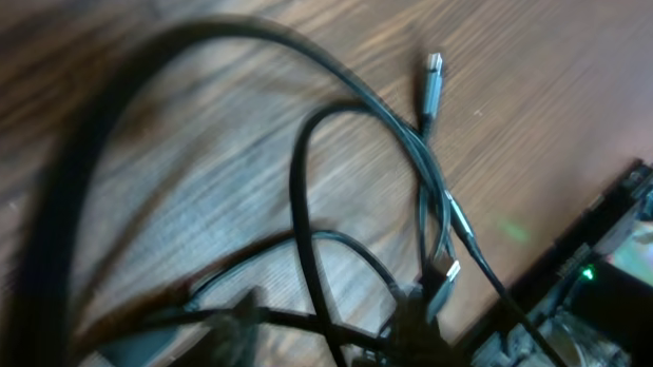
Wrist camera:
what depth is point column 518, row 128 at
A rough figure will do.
22 cm
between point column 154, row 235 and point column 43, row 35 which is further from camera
point column 154, row 235
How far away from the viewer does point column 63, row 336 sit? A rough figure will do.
12 cm
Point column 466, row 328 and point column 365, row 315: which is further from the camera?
point column 466, row 328
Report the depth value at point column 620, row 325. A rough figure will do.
27 cm
